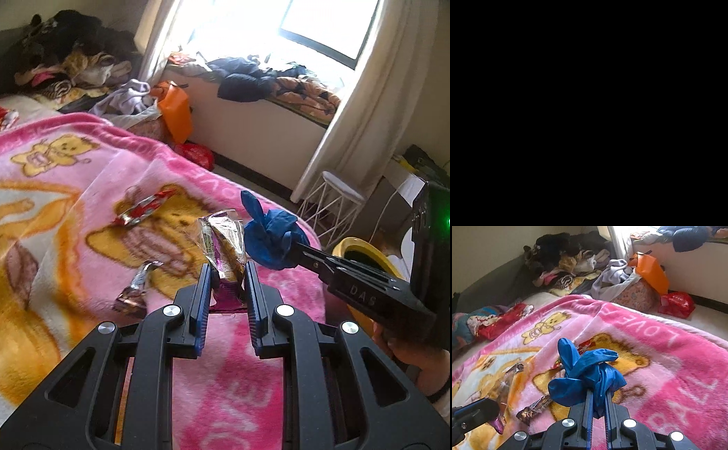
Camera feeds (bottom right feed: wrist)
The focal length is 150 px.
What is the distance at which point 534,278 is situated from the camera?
173.7cm

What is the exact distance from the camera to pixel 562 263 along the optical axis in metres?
1.516

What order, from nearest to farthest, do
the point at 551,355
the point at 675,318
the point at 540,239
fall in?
1. the point at 551,355
2. the point at 675,318
3. the point at 540,239

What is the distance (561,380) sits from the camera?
0.120 meters

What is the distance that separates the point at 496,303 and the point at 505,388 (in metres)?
2.120

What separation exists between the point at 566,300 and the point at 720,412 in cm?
72.7

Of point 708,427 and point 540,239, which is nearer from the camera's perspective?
point 708,427

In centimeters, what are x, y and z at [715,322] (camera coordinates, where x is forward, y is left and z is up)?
(96.1, -103.4, 16.1)

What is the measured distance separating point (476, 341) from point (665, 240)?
1935 millimetres

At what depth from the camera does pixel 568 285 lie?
5.218 ft

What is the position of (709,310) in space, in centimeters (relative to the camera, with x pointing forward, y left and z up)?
(111.2, -110.4, 29.3)

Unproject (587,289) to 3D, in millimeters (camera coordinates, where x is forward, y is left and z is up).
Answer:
(1612, 25, 526)

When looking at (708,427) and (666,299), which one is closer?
(708,427)

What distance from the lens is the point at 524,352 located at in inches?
17.76

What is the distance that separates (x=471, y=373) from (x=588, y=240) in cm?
175.5

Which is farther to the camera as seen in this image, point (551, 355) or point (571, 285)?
point (571, 285)

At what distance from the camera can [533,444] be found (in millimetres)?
61

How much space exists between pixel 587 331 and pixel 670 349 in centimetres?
20.1

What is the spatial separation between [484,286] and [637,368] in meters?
2.258

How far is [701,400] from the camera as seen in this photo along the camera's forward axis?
0.156 meters

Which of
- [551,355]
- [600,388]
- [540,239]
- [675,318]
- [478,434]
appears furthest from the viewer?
[540,239]

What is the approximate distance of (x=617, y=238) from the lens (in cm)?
145.8

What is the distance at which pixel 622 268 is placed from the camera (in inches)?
53.33
